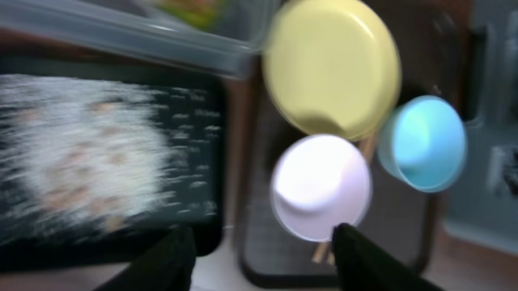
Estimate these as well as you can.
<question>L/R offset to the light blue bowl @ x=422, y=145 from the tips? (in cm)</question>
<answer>23.7 centimeters right</answer>
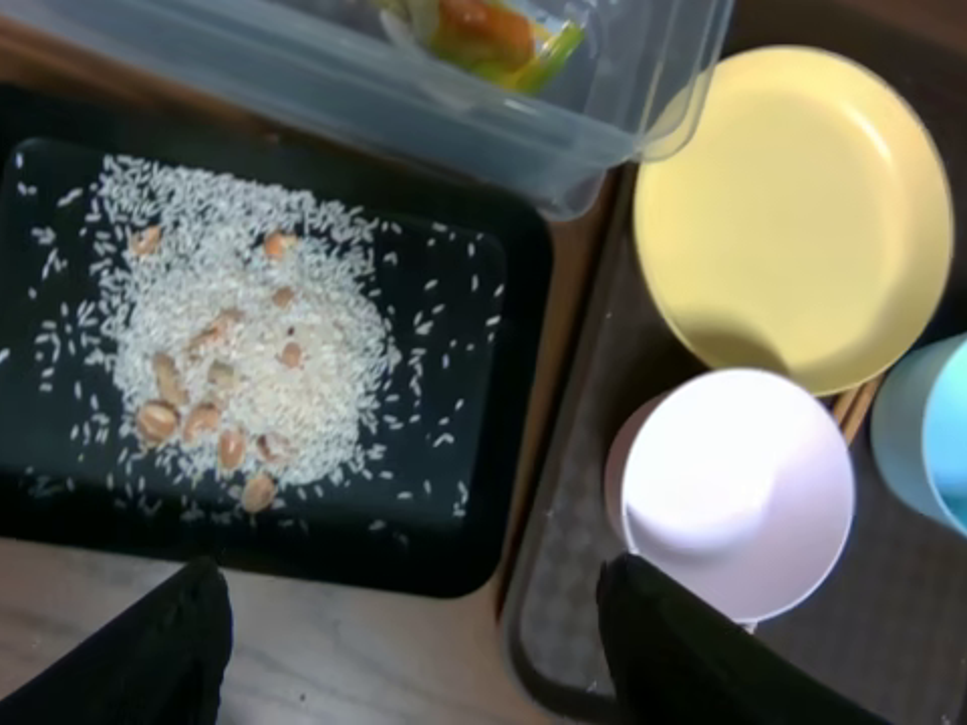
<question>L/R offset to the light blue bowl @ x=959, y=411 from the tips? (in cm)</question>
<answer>31.7 centimeters right</answer>
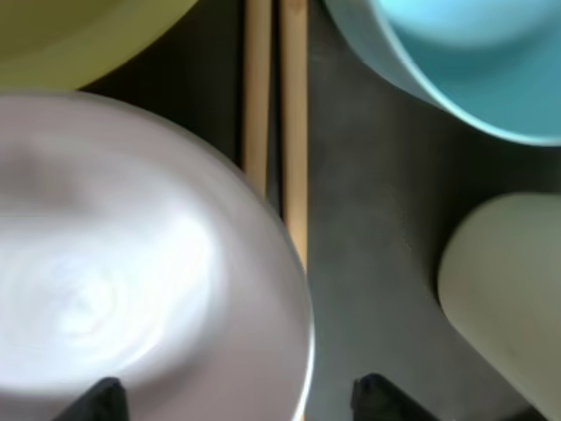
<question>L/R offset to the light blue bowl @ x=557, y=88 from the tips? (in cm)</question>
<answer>9.0 centimeters right</answer>
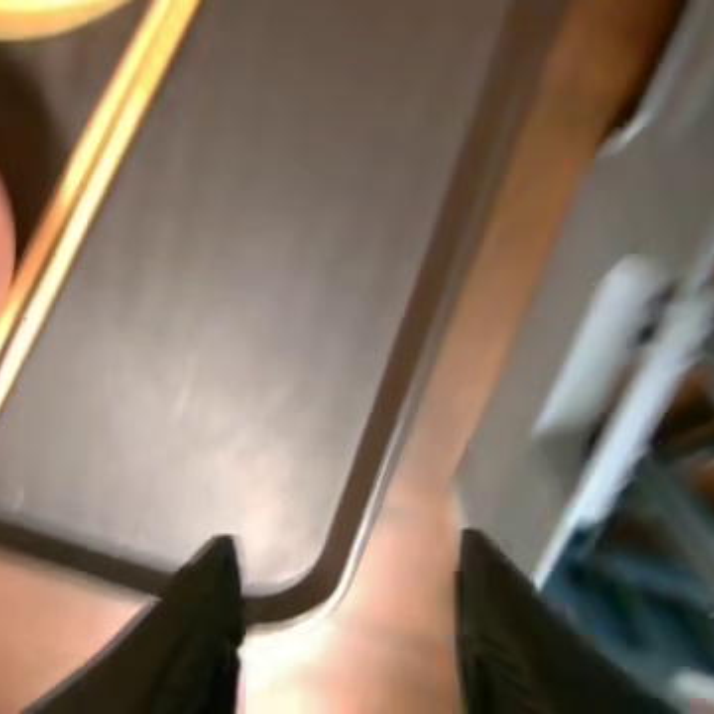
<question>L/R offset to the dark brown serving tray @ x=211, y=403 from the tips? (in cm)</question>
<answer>5.3 centimeters left</answer>
